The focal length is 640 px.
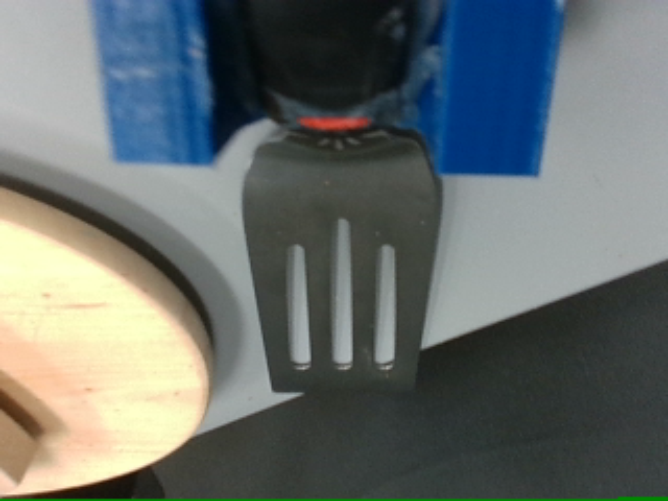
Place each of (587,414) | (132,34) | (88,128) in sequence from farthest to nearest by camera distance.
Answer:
(587,414), (88,128), (132,34)

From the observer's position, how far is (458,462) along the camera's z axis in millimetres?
318

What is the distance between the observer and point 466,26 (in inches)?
2.71

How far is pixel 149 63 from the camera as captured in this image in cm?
6.9

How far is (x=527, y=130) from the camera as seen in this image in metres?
0.07

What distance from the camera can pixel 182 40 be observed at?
6.8 cm

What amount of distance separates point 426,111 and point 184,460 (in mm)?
406

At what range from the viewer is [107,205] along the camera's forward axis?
14.2 cm

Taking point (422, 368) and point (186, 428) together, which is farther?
point (422, 368)

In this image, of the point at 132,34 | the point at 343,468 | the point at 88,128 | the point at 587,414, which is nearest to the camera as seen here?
the point at 132,34

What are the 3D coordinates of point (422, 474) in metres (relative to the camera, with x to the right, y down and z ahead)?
(0.040, 0.115, 0.324)

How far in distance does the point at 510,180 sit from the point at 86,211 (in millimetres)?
93

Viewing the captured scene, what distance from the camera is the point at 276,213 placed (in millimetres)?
139

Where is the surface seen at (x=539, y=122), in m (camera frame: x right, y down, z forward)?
(0.022, -0.014, 0.071)

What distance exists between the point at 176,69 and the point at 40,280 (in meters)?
0.08

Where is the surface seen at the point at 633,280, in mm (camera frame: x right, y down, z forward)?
(153, 17, 340)

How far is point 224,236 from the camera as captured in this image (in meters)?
0.15

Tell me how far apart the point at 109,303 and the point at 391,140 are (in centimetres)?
6.8

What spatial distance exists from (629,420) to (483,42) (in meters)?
0.27

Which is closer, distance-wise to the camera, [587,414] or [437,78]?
[437,78]

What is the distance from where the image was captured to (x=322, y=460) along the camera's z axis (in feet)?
1.22

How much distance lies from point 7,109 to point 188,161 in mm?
74

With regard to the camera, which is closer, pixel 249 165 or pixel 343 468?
pixel 249 165
